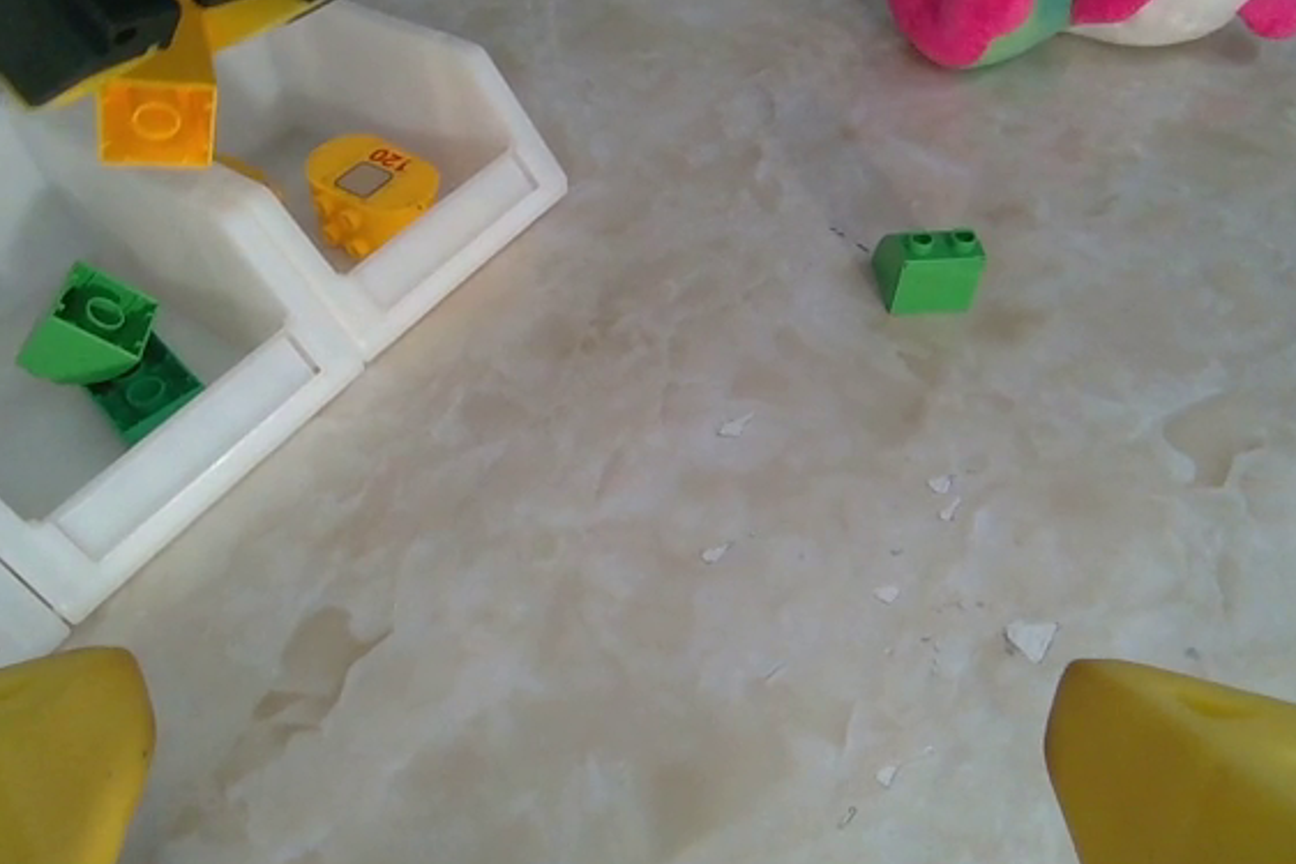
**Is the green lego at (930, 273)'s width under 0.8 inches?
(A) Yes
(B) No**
B

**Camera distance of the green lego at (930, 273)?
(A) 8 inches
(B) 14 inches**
B

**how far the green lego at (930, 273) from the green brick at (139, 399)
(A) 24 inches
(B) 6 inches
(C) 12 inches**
C

